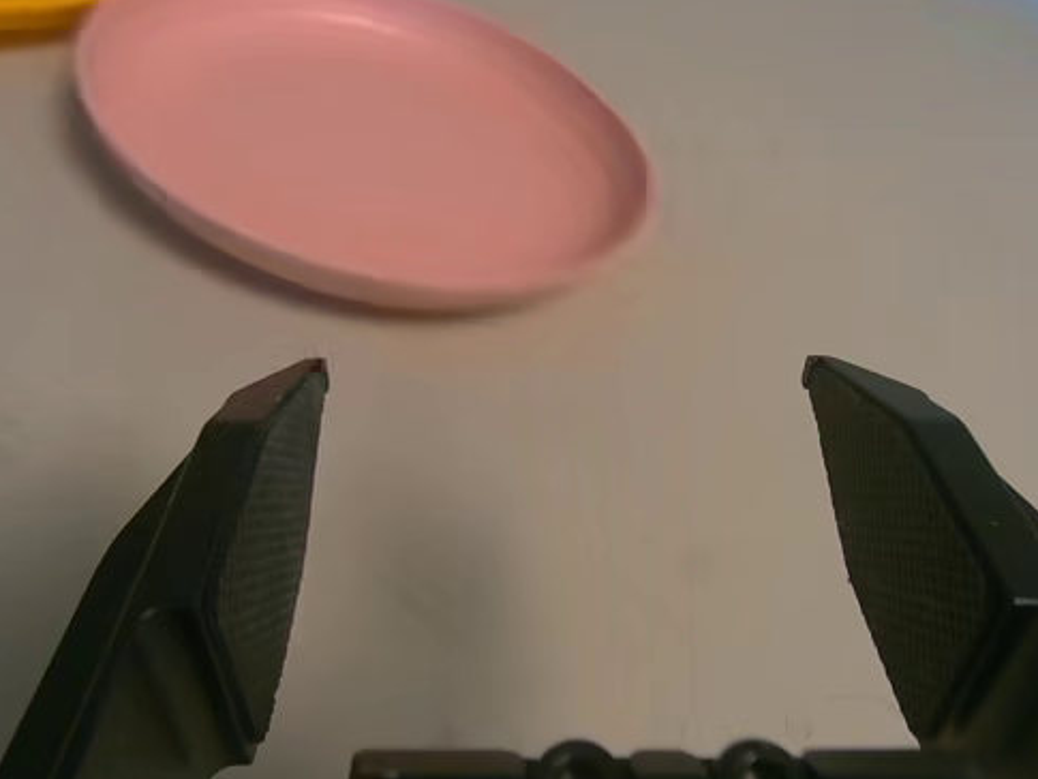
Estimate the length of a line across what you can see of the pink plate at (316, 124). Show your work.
Physical size ≈ 18.8 cm
Opposite edges: (75, 44), (635, 231)
Apparent size = √((635 − 75)² + (231 − 44)²) = 590 px
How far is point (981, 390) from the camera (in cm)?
31.9
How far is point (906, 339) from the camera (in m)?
0.33
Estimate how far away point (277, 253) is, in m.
0.23
